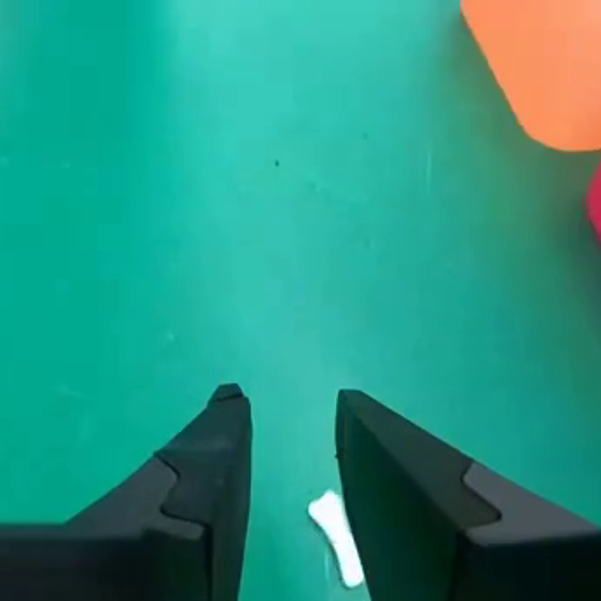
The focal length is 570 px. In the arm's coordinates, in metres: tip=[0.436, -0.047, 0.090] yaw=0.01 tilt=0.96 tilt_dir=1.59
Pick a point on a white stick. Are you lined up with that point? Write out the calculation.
White stick: pixel (337, 539)
Where the gripper would land if lowered straight down: (278, 517)
Gap right in the picture ~ 0.017 m
Gap up in the picture ~ -0.006 m
Picture right, in the arm's axes = (cos(yaw), sin(yaw)) = (cos(0.01), sin(0.01)) = (1.000, 0.010)
Picture up, in the arm's axes = (-sin(yaw), cos(yaw)) = (-0.010, 1.000)
Move = gap right * picture right + gap up * picture up = 0.017 * (1.000, 0.010) + (-0.006) * (-0.010, 1.000) = (0.017, -0.006) m
Target = tip + move = (0.436, -0.047) + (0.017, -0.006) = (0.453, -0.053) m
Distance to move = sqrt(0.017**2 + (-0.006)**2) = 0.018 m
Lined up (within 0.02 m)? 0.018 < 0.02, so yes
